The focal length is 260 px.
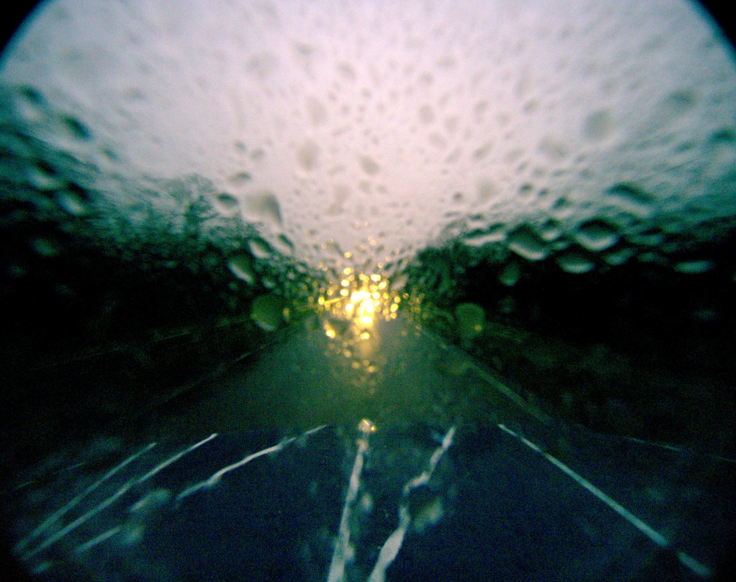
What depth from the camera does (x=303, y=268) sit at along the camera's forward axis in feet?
157

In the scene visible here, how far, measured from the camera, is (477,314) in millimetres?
19082

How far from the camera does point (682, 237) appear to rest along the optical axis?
23.2 feet

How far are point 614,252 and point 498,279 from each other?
8087 mm

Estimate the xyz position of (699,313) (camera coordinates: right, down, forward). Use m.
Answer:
(9.39, 0.55, 7.35)

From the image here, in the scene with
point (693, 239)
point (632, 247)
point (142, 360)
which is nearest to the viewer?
point (142, 360)

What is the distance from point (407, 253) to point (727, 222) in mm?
59951

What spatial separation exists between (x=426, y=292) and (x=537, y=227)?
2661 centimetres

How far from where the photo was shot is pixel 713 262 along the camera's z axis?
6.58 meters

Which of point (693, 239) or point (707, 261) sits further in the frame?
point (693, 239)

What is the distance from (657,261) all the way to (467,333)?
18.7 ft

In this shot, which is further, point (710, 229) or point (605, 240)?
point (605, 240)

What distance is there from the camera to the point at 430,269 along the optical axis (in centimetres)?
3408

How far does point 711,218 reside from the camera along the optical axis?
627cm

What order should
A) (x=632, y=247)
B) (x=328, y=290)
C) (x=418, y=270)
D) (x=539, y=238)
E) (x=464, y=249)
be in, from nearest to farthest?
(x=632, y=247) → (x=539, y=238) → (x=464, y=249) → (x=418, y=270) → (x=328, y=290)

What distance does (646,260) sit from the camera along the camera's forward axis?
8.31 meters

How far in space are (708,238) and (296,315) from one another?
1435 cm

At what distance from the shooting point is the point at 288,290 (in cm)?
4479

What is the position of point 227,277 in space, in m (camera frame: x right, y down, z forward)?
(-12.59, -1.46, 22.92)

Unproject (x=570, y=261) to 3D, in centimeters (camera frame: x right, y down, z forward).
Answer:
(857, -138, 1104)

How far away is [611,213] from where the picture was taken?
1005cm

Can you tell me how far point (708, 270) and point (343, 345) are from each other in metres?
9.68

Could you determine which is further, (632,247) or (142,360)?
(632,247)
